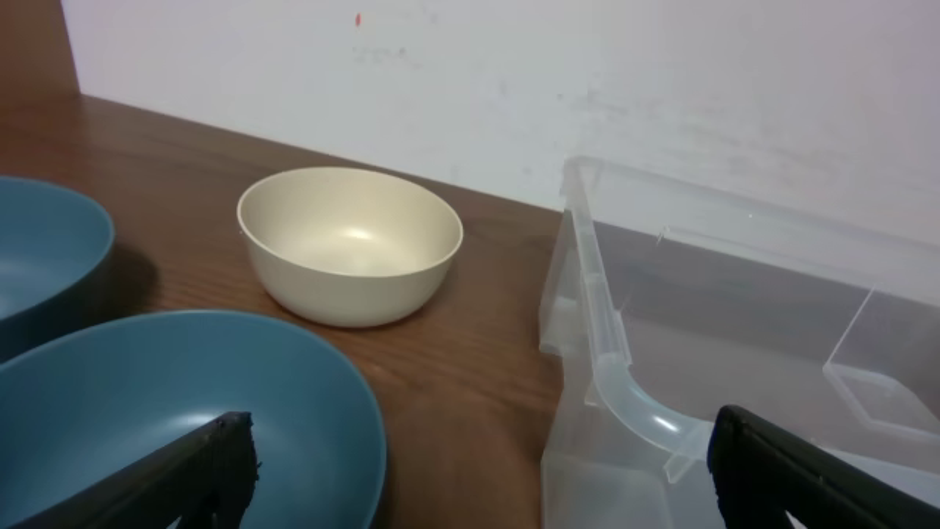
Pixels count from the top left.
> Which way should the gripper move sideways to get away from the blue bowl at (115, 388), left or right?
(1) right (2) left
(1) right
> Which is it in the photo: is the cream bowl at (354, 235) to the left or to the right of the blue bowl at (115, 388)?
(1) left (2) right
(2) right
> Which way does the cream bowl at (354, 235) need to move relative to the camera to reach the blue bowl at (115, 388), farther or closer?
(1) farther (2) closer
(2) closer
